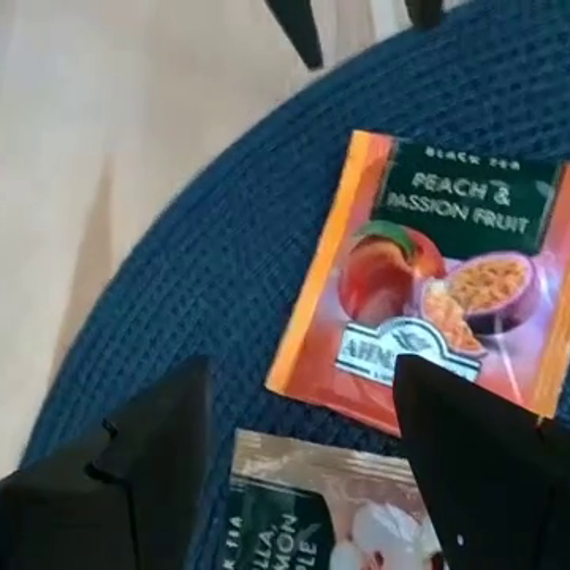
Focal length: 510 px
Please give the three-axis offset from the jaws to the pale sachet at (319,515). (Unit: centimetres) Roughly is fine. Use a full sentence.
To bring the fingertips to the pale sachet at (319,515), the gripper must move 0 cm right, 4 cm down and 0 cm back.
